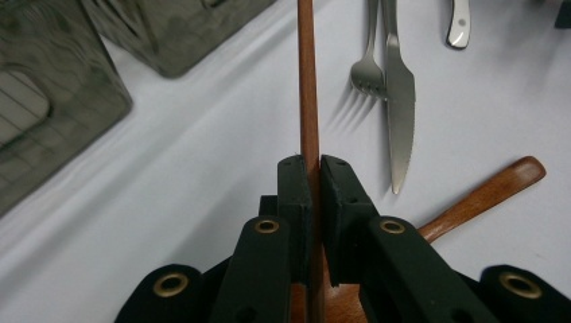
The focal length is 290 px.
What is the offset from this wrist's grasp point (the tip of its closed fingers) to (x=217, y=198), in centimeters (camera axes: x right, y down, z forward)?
(-4.6, 1.3, 4.3)

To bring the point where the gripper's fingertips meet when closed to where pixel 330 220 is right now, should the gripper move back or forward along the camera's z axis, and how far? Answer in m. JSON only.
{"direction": "back", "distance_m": 0.028}

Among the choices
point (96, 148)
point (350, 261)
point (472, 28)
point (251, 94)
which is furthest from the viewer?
point (472, 28)

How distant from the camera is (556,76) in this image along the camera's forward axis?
0.771ft

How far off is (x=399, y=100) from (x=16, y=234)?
22.4cm

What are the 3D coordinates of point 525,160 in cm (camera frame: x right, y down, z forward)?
(15.1, 0.0, 18.3)

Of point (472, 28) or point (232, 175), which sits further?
point (472, 28)

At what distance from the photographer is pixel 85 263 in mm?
135

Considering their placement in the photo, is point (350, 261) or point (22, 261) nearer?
point (350, 261)

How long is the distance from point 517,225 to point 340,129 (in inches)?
4.68

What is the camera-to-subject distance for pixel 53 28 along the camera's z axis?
109 millimetres

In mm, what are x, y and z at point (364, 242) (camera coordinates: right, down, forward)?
(20, 21, 76)

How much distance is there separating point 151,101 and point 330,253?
0.147 meters

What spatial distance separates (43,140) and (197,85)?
0.087 metres

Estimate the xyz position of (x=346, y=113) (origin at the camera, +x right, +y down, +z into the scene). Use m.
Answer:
(0.040, -0.031, 0.191)

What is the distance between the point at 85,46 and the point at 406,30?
0.225 metres

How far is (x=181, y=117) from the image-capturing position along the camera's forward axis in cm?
17.6

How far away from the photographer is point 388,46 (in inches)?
8.53

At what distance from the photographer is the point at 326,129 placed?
0.184 m

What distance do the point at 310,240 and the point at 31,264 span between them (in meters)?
0.135

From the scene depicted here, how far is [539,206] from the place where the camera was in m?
0.179

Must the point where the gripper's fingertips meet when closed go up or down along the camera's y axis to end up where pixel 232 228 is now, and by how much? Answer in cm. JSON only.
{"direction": "down", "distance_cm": 2.7}

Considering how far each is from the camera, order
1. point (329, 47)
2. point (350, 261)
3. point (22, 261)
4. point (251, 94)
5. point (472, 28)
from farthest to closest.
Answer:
1. point (472, 28)
2. point (329, 47)
3. point (251, 94)
4. point (22, 261)
5. point (350, 261)

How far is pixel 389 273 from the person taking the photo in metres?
0.060

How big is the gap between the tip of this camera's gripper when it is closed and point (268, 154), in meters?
0.063

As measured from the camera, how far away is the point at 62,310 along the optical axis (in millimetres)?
126

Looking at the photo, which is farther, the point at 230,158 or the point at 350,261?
the point at 230,158
